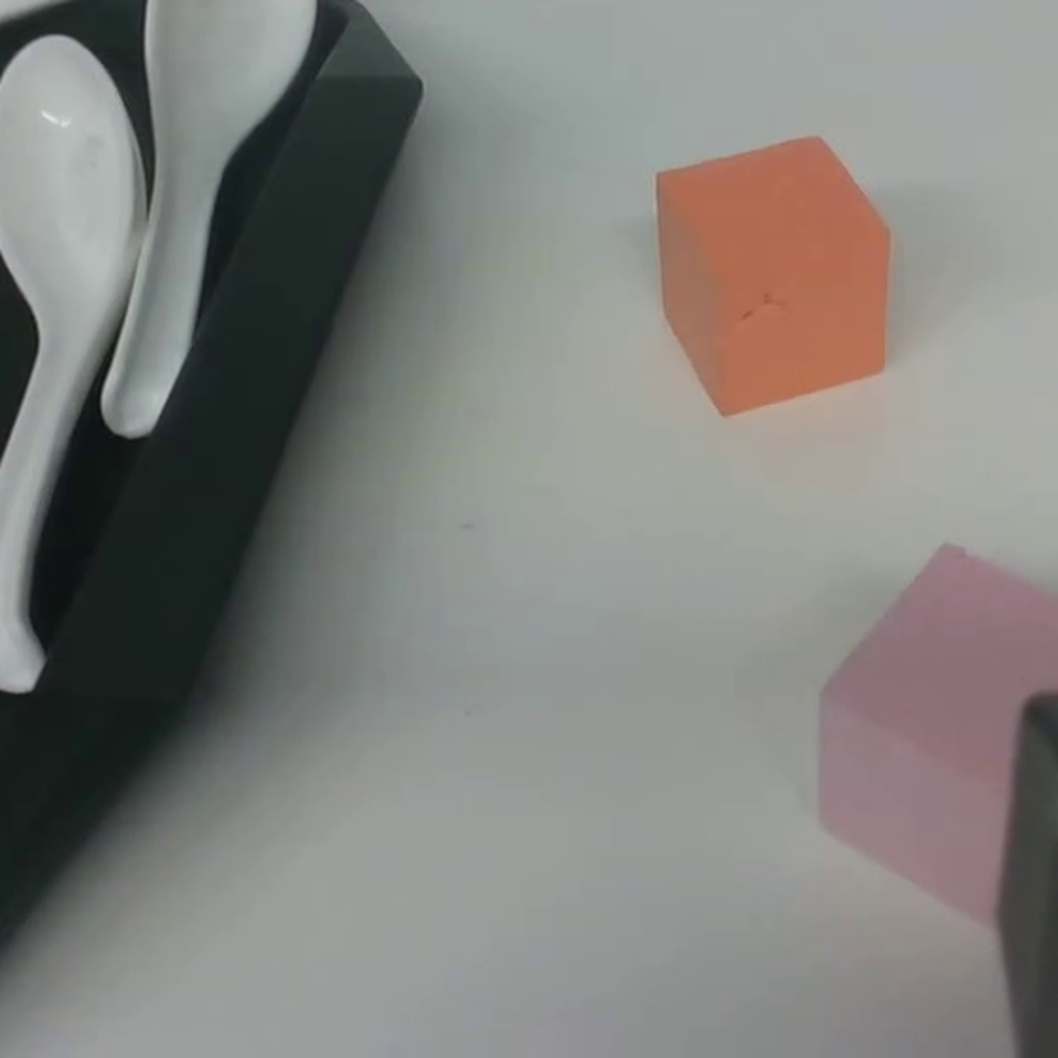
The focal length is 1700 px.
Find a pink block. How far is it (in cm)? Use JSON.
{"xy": [977, 641], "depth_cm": 23.7}
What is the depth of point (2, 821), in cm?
25.4
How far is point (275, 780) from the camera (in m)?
0.272
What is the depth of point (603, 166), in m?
0.383
